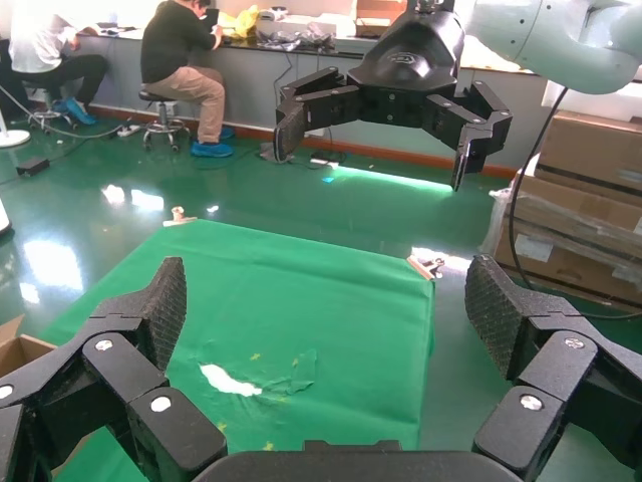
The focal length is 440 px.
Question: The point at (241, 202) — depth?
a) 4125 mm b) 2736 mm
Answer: b) 2736 mm

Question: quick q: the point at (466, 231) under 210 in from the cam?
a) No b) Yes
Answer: b) Yes

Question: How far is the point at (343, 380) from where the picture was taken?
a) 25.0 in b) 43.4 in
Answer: a) 25.0 in

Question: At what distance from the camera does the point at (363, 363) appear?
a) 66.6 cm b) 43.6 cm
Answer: a) 66.6 cm

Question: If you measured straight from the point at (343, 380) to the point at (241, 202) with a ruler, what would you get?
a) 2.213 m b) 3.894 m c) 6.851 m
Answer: a) 2.213 m

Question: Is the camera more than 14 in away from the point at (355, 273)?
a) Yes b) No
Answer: a) Yes

